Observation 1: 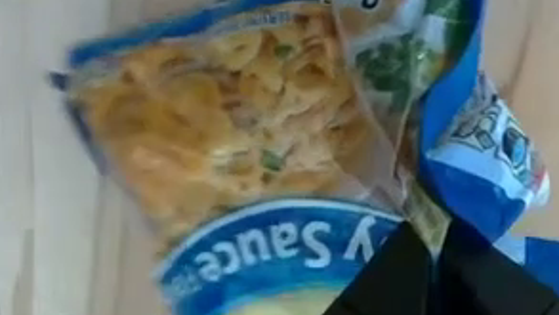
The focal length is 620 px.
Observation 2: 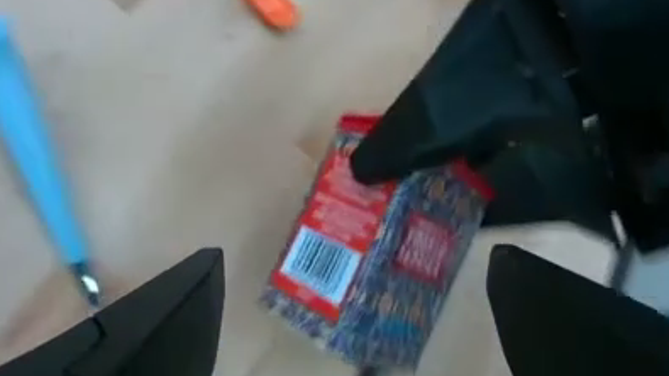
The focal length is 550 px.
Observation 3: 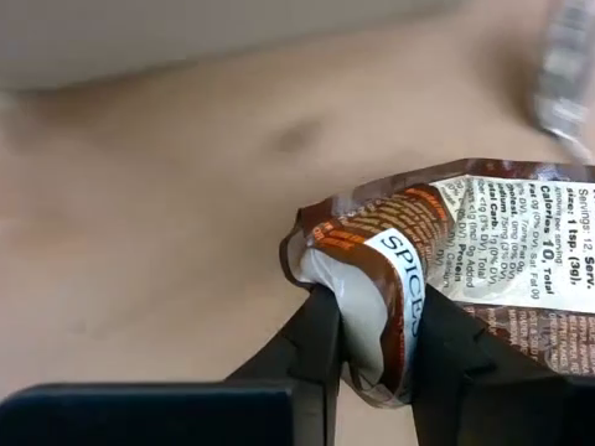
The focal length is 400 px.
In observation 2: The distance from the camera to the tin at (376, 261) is 18.4 centimetres.
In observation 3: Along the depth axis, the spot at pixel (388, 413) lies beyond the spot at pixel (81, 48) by 3.3 centimetres.
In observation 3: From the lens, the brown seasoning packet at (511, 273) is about 10.1 centimetres away.
